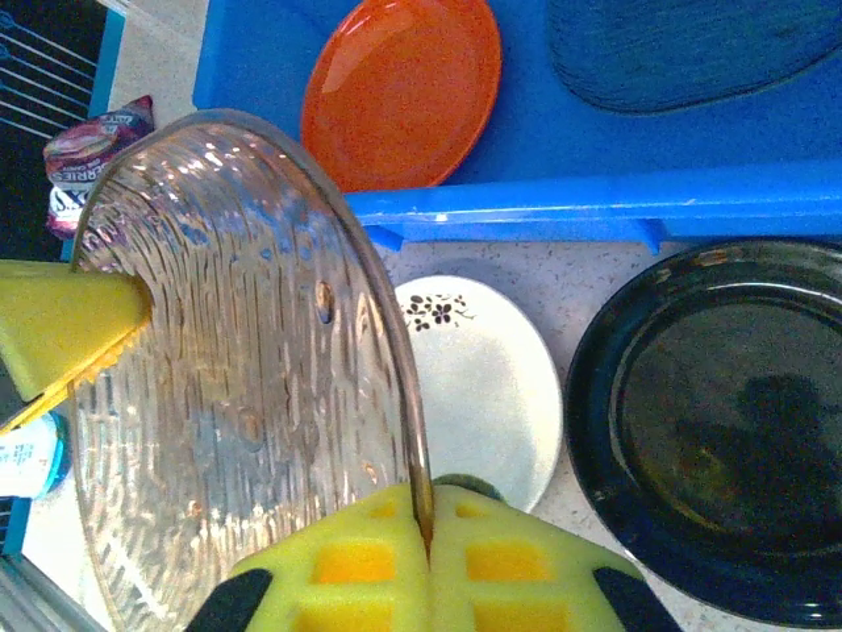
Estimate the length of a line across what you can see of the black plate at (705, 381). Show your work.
Physical size: about 14.4 cm
Edges: (703, 249), (703, 599)
Size in the image = 599 - 249 = 350 px
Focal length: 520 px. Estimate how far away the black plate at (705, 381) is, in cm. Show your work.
Depth = focal length * physical size / size in the image = 520 * 14.4 / 350 = 21.4 cm
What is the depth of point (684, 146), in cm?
24.4
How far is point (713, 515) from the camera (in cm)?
21.8
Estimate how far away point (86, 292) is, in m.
0.146
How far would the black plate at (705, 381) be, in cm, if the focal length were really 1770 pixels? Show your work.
Depth = focal length * physical size / size in the image = 1770 * 14.4 / 350 = 72.8 cm
